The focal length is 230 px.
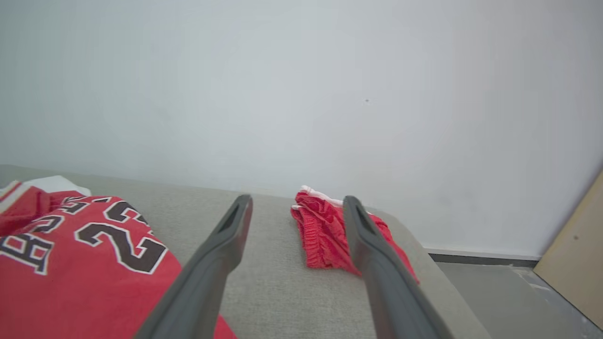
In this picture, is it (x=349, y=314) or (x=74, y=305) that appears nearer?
(x=74, y=305)

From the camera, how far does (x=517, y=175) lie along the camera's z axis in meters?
0.726

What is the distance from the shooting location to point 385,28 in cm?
55.8

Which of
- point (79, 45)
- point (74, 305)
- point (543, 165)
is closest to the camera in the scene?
point (74, 305)

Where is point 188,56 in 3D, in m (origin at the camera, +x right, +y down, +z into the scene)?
(-0.274, -0.281, 0.563)

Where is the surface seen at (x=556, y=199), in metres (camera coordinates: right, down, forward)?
(0.908, 0.101, 0.774)

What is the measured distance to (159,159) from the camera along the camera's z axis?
659 mm

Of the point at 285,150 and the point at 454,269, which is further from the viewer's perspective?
the point at 454,269

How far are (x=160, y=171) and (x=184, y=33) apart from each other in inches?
14.98

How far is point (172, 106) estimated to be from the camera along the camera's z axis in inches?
23.82

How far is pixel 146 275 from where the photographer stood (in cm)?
20.9

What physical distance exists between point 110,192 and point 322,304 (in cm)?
37.8

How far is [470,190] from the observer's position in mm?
741

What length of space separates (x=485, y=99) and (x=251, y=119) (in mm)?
653

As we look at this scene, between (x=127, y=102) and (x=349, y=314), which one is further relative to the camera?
(x=127, y=102)

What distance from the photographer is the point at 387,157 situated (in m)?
0.686

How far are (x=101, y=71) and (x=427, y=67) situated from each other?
2.729ft

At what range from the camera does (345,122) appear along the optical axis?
642 millimetres

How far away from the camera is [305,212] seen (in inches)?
12.37

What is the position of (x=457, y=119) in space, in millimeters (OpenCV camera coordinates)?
(450, -145, 649)

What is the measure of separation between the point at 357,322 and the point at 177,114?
2.031 ft

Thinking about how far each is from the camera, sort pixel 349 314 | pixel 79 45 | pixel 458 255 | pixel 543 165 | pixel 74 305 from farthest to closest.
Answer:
pixel 458 255 → pixel 543 165 → pixel 79 45 → pixel 349 314 → pixel 74 305

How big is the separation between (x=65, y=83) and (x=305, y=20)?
0.631 m
